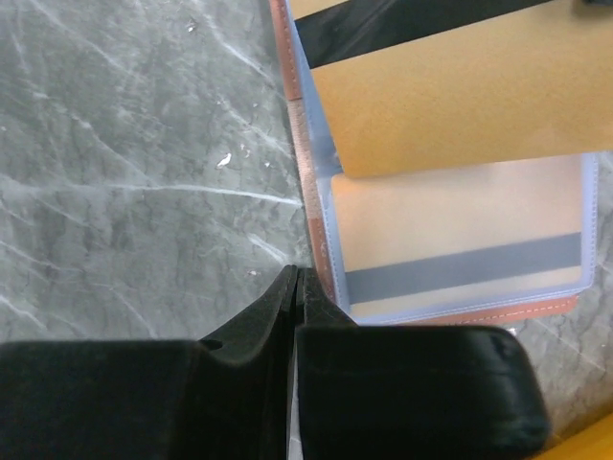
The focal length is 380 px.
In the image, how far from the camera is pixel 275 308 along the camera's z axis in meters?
0.099

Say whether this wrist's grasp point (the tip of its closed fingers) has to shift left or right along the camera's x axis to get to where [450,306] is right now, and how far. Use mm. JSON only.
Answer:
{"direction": "right", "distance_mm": 55}

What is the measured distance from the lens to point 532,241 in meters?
0.135

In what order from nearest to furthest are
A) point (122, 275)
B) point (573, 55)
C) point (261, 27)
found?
point (573, 55)
point (261, 27)
point (122, 275)

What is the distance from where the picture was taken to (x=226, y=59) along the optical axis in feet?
0.412

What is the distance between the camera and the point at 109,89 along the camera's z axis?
12.8 centimetres

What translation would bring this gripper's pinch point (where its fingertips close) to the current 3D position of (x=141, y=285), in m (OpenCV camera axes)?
(-0.067, 0.007, 0.003)

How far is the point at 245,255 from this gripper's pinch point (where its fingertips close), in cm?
2.5

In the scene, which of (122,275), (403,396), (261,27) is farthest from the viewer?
(122,275)

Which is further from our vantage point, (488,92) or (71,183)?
(71,183)

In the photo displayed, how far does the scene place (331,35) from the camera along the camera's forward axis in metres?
0.095

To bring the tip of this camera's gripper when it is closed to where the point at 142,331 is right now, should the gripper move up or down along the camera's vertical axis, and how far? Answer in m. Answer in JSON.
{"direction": "down", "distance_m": 0.028}

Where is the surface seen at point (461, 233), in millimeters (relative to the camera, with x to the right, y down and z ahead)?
(53, 2, 134)

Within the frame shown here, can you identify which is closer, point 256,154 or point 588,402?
point 256,154

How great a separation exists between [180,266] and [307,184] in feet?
0.201

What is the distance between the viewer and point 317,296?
0.353 ft

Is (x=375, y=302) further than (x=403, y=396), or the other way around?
(x=375, y=302)

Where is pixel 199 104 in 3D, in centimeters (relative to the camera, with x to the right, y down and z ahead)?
(-4.0, -4.2, 13.0)

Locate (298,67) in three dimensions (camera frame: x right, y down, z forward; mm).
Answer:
(-5, -54, 127)

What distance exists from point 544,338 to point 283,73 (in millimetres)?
158

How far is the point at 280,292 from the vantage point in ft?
0.371

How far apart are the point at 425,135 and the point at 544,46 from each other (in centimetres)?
3.2

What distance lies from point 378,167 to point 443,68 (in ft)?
0.107

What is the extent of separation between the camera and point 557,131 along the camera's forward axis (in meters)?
0.090

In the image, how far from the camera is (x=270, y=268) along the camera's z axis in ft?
0.498

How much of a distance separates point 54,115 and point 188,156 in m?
0.048

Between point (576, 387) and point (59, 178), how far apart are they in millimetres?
241
